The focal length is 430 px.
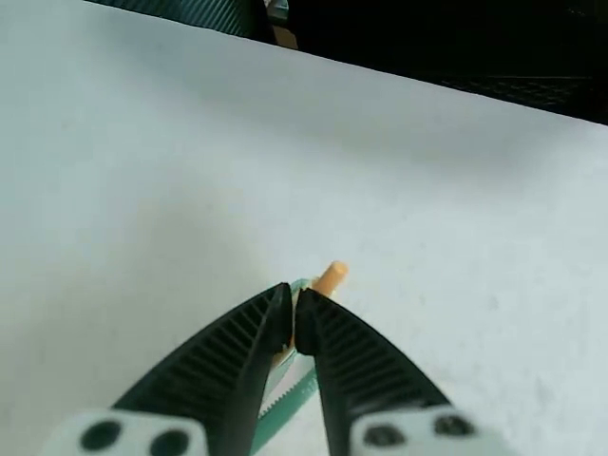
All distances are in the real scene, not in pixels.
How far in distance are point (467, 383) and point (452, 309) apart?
2.12 inches

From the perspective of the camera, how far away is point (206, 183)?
0.369 metres

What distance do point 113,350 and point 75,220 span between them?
117 mm

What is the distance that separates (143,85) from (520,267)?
14.36 inches

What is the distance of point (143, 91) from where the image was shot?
1.303 feet

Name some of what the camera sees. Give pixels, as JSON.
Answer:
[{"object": "slim tan wooden pencil", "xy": [332, 275]}]

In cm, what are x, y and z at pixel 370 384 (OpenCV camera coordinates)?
(1.1, 3.3, 9.0)

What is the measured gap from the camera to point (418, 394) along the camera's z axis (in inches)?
3.43

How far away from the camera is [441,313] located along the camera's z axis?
12.98 inches

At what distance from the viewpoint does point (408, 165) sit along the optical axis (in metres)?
0.364

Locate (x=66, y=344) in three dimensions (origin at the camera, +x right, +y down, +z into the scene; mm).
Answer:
(-195, 90, 335)

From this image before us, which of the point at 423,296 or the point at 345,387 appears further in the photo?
the point at 423,296

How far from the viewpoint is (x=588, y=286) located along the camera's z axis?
331 millimetres

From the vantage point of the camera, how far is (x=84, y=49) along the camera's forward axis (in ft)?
1.370

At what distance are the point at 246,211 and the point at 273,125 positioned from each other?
0.081m

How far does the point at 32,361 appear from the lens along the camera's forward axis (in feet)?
1.086

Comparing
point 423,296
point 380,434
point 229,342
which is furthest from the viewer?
point 423,296

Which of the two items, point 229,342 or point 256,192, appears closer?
point 229,342
